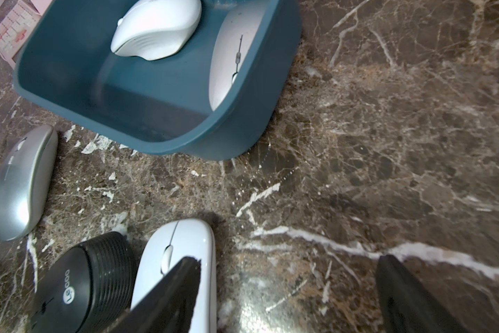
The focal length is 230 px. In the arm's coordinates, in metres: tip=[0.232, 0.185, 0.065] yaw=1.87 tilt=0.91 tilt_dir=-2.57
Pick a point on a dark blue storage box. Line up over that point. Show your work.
Dark blue storage box: at (242, 129)
Going straight down, the gripper lands at: (314, 262)
Offset right in the picture ≈ -0.035 m
Offset up in the picture ≈ 0.070 m
Picture right, in the arm's axes = (cos(yaw), sin(yaw)) = (cos(1.87), sin(1.87)) = (-0.295, 0.956)
Picture up, in the arm's axes = (-sin(yaw), cos(yaw)) = (-0.956, -0.295)
Move = offset right × picture right + offset up × picture up = -0.035 × (-0.295, 0.956) + 0.070 × (-0.956, -0.295) = (-0.057, -0.054) m
Target = tip + move = (0.232, 0.185) + (-0.057, -0.054) = (0.175, 0.131) m
Length of the move = √((-0.057)² + (-0.054)²) = 0.079 m
Lined up already (within 0.02 m)? 0.079 ≥ 0.02, so no
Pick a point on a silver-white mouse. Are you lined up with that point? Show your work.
Silver-white mouse: at (231, 50)
Going straight down, the gripper lands at: (314, 262)
Offset right in the picture ≈ -0.052 m
Offset up in the picture ≈ 0.137 m
Picture right, in the arm's axes = (cos(yaw), sin(yaw)) = (cos(1.87), sin(1.87)) = (-0.295, 0.956)
Picture up, in the arm's axes = (-sin(yaw), cos(yaw)) = (-0.956, -0.295)
Move = offset right × picture right + offset up × picture up = -0.052 × (-0.295, 0.956) + 0.137 × (-0.956, -0.295) = (-0.116, -0.090) m
Target = tip + move = (0.232, 0.185) + (-0.116, -0.090) = (0.116, 0.095) m
Length of the move = √((-0.116)² + (-0.090)²) = 0.147 m
Lined up (within 0.02 m)? 0.147 ≥ 0.02, so no
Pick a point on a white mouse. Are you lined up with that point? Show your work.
White mouse: at (157, 22)
Going straight down, the gripper lands at: (314, 262)
Offset right in the picture ≈ -0.136 m
Offset up in the picture ≈ 0.189 m
Picture right, in the arm's axes = (cos(yaw), sin(yaw)) = (cos(1.87), sin(1.87)) = (-0.295, 0.956)
Picture up, in the arm's axes = (-sin(yaw), cos(yaw)) = (-0.956, -0.295)
Move = offset right × picture right + offset up × picture up = -0.136 × (-0.295, 0.956) + 0.189 × (-0.956, -0.295) = (-0.141, -0.186) m
Target = tip + move = (0.232, 0.185) + (-0.141, -0.186) = (0.091, -0.001) m
Length of the move = √((-0.141)² + (-0.186)²) = 0.233 m
Lined up (within 0.02 m)? 0.233 ≥ 0.02, so no
